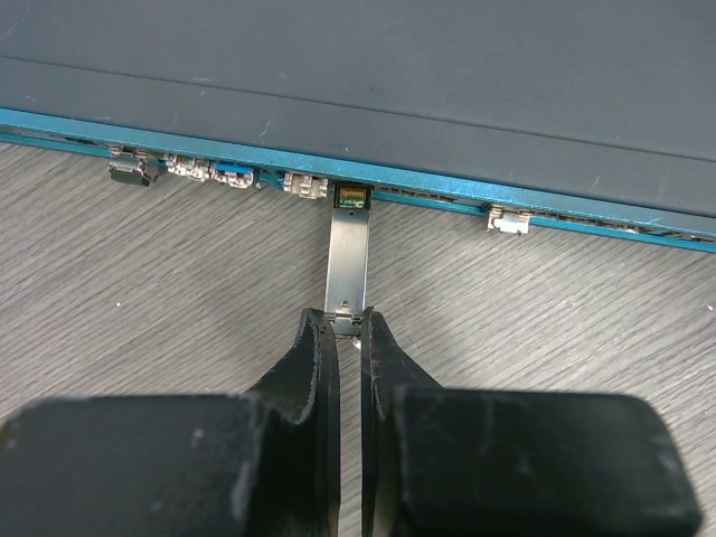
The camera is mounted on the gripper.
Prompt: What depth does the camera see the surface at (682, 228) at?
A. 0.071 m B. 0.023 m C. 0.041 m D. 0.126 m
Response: D.

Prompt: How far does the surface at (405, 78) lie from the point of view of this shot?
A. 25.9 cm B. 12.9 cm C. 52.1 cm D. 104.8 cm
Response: B.

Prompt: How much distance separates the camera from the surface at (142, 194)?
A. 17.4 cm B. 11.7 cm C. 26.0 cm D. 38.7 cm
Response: A.

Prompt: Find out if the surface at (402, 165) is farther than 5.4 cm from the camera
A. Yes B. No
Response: A.

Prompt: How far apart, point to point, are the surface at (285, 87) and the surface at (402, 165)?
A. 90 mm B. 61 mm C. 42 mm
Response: C.

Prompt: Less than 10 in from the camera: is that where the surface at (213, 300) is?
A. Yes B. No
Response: A.

